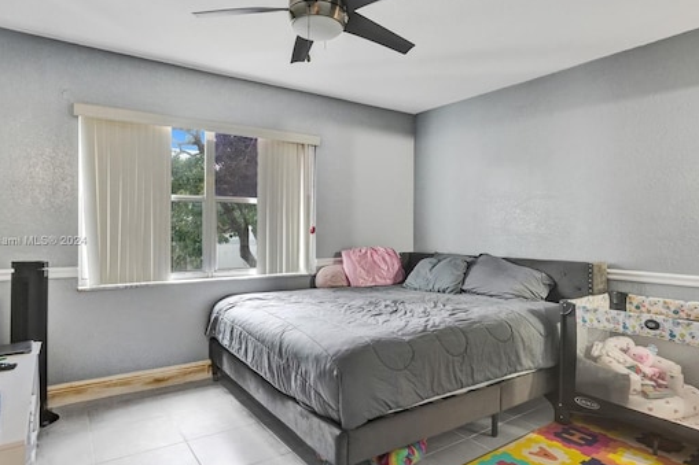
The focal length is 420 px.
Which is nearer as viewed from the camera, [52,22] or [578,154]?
[52,22]

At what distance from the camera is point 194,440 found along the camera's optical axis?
245 centimetres

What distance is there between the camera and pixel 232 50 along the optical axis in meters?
3.14

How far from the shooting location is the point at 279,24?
8.99 feet

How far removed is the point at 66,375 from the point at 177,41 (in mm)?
2494

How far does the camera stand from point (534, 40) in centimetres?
297

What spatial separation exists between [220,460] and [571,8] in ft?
10.7

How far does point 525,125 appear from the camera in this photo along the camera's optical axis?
3.82m

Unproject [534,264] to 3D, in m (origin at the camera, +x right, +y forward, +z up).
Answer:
(1.56, 3.55, -0.27)

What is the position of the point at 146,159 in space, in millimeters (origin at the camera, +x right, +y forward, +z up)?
(-1572, 3299, 561)

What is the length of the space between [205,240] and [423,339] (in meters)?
2.25

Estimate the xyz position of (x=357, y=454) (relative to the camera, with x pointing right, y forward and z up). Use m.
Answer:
(0.04, 1.87, -0.99)

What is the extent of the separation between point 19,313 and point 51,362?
0.56 m

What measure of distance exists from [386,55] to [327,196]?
59.2 inches

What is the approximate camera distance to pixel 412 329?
7.41 ft

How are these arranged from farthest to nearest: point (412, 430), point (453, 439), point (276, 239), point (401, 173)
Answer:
point (401, 173) > point (276, 239) > point (453, 439) > point (412, 430)

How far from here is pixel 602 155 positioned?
3.29 metres

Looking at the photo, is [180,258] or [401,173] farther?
[401,173]

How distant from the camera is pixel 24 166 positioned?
114 inches

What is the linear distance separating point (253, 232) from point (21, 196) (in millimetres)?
1704

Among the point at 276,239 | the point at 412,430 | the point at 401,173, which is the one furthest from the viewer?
the point at 401,173

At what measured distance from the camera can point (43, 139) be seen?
9.67ft

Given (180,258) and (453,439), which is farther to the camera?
(180,258)
